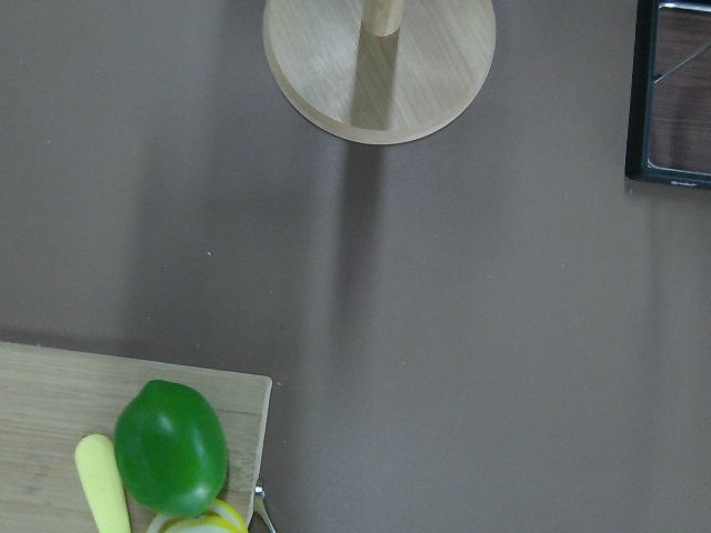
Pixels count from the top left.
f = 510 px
(1) Camera-to-wooden stand located at <379, 66> range, in meters? Number only.
Solution: 0.327
(2) How far is pixel <557, 511> from me, looking through this camera, in meters? Number only.
Solution: 0.318
(3) depth check: pixel <637, 221> beyond pixel <24, 484>? Write 1 for yes and 0 for no.
Solution: 1
(4) What depth does the camera see pixel <114, 178> at, in meters? Number only.
Solution: 0.325
(5) Depth estimate for pixel <71, 339>, please. Answer in meters. Number only.
Solution: 0.315
(6) Let me check the distance from pixel <557, 511> to the wooden stand located at <379, 66>. Answer in meters. Number only.
Solution: 0.300
